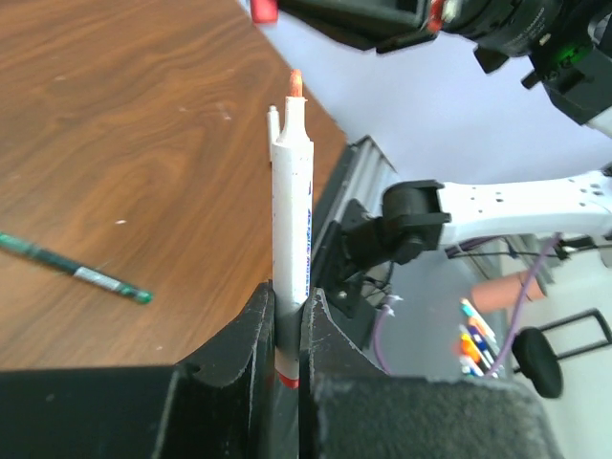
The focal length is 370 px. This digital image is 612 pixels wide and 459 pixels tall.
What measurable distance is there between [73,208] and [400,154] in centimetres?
59.9

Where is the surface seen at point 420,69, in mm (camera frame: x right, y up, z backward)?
(186, 281, -637)

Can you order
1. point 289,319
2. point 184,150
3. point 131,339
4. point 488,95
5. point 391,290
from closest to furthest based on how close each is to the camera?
point 289,319 < point 131,339 < point 184,150 < point 391,290 < point 488,95

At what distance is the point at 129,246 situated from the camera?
31.4 cm

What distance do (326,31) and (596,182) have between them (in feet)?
1.309

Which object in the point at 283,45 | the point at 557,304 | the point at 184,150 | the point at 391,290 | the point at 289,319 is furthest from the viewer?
the point at 557,304

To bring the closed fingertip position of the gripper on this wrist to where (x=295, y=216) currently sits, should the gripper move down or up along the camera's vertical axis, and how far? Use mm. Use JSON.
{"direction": "up", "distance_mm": 29}

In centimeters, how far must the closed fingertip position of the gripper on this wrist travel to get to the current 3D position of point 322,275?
32.6

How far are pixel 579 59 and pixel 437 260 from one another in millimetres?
552

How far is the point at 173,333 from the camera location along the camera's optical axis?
31.4cm

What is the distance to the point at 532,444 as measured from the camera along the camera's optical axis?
3.0cm

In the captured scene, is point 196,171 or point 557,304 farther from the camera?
point 557,304

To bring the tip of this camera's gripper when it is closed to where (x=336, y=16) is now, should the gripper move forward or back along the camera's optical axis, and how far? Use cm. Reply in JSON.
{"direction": "forward", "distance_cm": 3.5}

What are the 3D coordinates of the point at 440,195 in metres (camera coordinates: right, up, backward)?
(0.152, 0.044, -0.442)

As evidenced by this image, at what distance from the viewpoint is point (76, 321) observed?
26.5 centimetres

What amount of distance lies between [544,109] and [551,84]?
0.431m

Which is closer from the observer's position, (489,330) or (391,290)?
(391,290)

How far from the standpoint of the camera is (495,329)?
2.718ft

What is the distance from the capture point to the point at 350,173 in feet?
2.131

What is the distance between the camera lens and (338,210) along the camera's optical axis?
0.567 metres

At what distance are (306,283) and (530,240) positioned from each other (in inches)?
52.04

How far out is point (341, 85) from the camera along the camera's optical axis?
0.695 metres

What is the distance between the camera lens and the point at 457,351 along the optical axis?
669 mm

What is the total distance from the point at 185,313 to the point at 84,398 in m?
0.315

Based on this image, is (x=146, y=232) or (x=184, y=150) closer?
(x=146, y=232)

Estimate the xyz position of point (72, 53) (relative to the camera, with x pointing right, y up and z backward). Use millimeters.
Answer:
(-223, 167, -342)

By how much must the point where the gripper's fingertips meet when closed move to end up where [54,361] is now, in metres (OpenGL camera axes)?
(-0.165, -0.062, -0.098)
